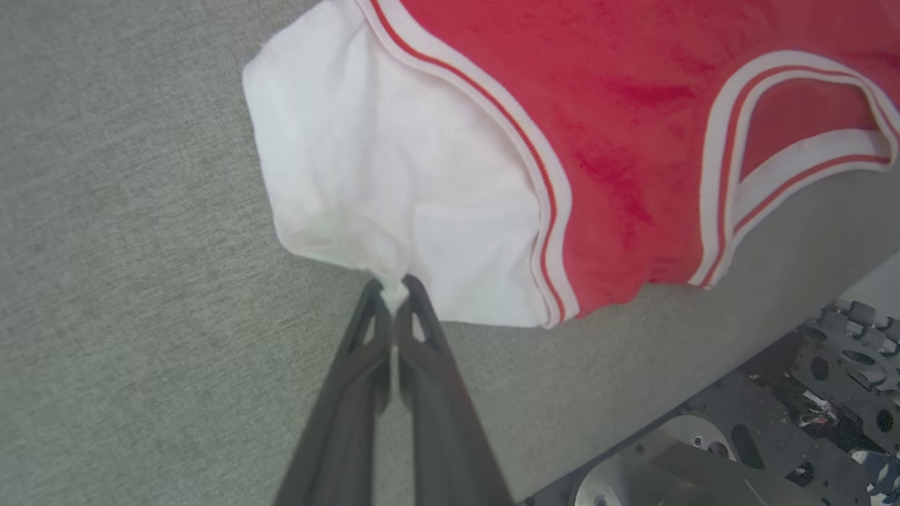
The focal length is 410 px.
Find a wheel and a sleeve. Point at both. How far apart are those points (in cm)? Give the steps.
Wheel: pixel (864, 362), depth ≈ 36.9 cm
Sleeve: pixel (384, 172), depth ≈ 14.6 cm
Offset in the image plane ≈ 46.7 cm
Depth offset = 36.9 − 14.6 = 22.3 cm
Straight-line distance = √(offset in the image plane² + depth offset²) = √(46.7² + 22.3²) = 51.8 cm
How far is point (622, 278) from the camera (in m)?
0.17
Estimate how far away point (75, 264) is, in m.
0.14
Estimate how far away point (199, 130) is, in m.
0.15
